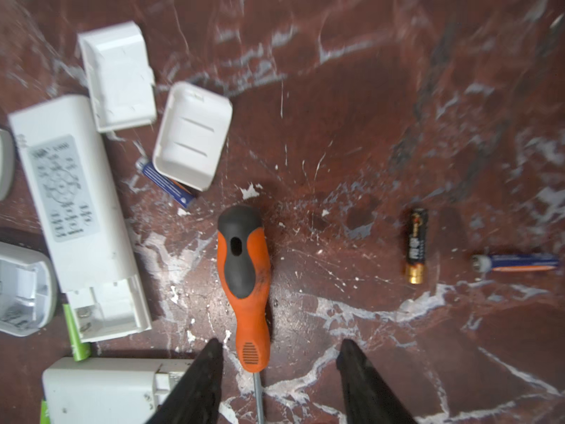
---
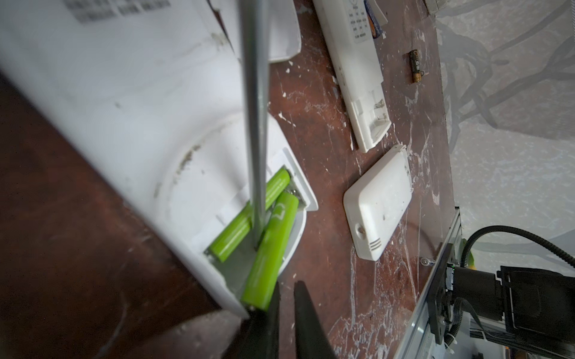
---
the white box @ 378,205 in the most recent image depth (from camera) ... 0.15m.
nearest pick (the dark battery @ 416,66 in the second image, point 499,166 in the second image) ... The dark battery @ 416,66 in the second image.
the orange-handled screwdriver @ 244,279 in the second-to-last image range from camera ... 0.13m.
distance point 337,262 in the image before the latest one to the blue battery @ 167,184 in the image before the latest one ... 0.12m.
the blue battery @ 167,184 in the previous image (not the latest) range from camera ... 0.16m.
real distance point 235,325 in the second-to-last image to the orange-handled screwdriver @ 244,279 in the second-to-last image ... 0.06m.
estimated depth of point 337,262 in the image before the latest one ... 0.16m.
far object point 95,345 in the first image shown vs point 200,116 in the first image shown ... Point 95,345 in the first image shown.
